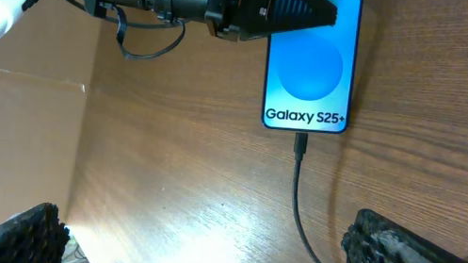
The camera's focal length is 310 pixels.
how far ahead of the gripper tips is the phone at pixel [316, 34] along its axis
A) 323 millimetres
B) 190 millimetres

B) 190 millimetres

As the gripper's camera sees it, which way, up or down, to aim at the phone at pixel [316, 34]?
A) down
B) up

B) up

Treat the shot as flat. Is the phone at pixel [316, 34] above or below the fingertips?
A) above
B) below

A) above

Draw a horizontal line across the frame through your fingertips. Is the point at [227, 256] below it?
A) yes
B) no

A) yes

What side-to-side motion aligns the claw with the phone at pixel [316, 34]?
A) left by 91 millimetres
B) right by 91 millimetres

B) right by 91 millimetres

